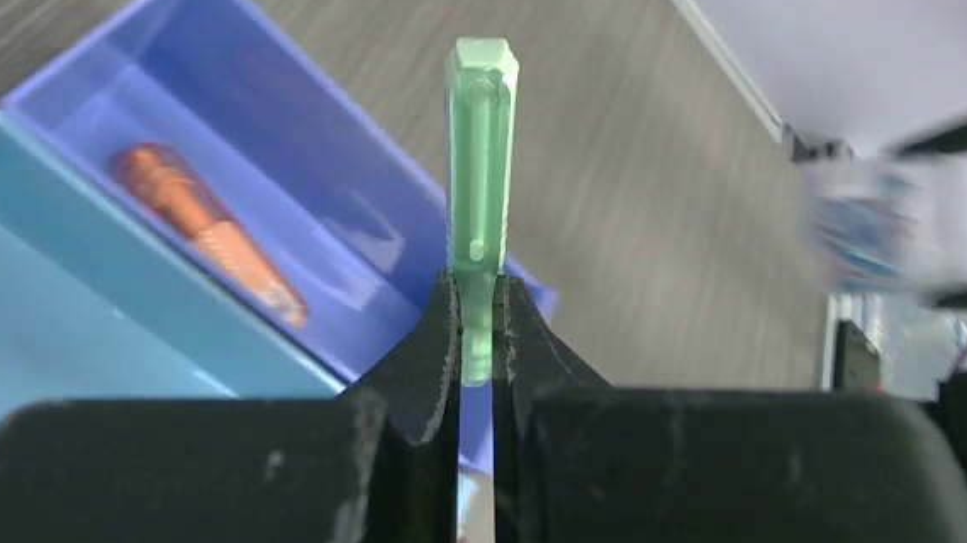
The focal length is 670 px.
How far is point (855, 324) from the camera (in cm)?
61.8
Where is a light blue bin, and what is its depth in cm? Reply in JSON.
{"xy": [77, 306], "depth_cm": 21.1}
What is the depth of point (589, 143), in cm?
41.6
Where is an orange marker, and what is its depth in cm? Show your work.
Pixel: (151, 170)
Edges: (130, 149), (304, 323)
Size in pixels = sqrt((304 - 130)^2 + (323 - 149)^2) = 246 px
Actual size ≈ 8.5 cm
Depth = focal length * actual size / size in pixels = 670 * 8.5 / 246 = 23.2 cm
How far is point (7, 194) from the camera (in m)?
0.187
